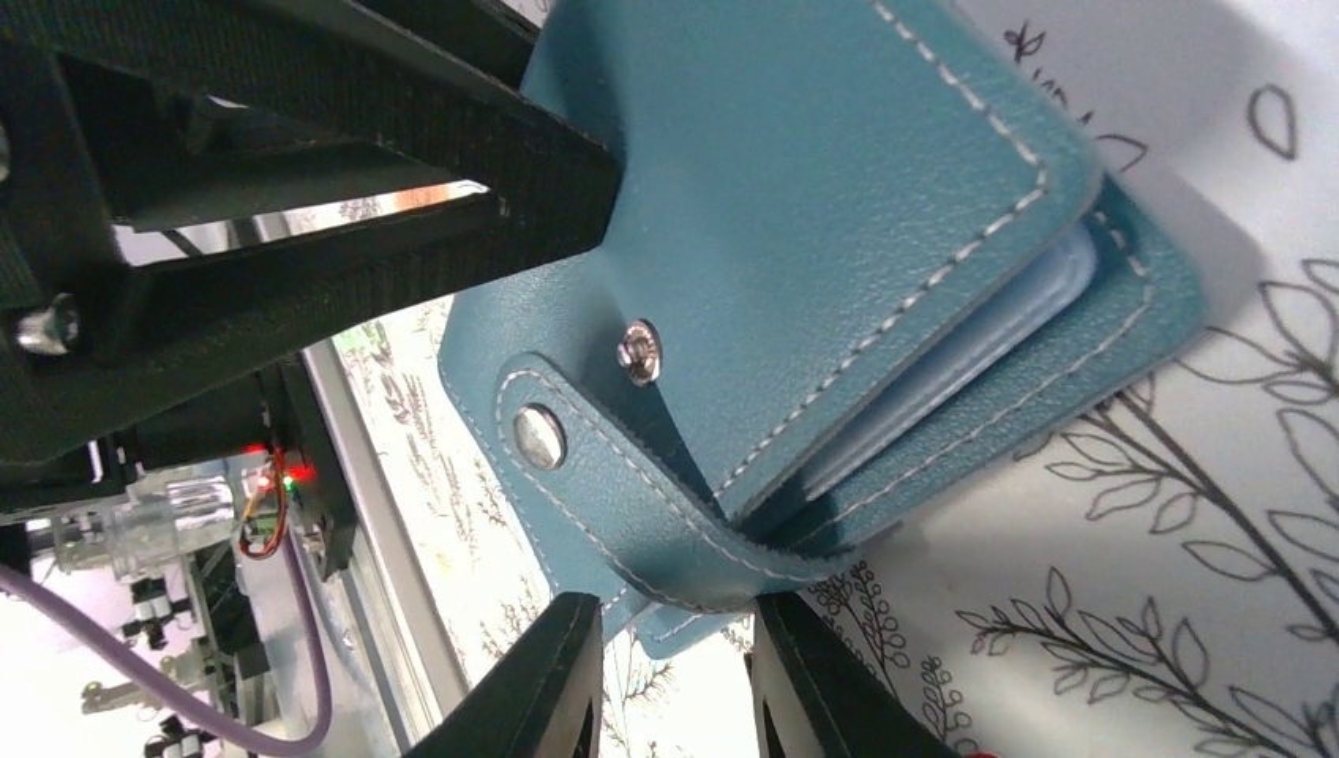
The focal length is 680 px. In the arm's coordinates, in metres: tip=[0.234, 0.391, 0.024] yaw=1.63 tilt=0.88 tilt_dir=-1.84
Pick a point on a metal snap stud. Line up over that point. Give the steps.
Metal snap stud: pixel (542, 441)
Where the gripper would land: (686, 626)
Offset right in the picture ≈ -0.021 m
Offset up in the picture ≈ 0.024 m
Picture right, in the arm's axes = (cos(yaw), sin(yaw)) = (cos(1.63), sin(1.63)) = (-0.059, 0.998)
Picture up, in the arm's axes = (-sin(yaw), cos(yaw)) = (-0.998, -0.059)
Move = offset right * picture right + offset up * picture up = -0.021 * (-0.059, 0.998) + 0.024 * (-0.998, -0.059) = (-0.023, -0.022) m
Goal = tip + move = (0.234, 0.391) + (-0.023, -0.022) = (0.211, 0.369) m
Distance to move = sqrt((-0.023)^2 + (-0.022)^2) = 0.032 m
Lined up to begin with (within 0.02 m)? 0.032 >= 0.02, so no
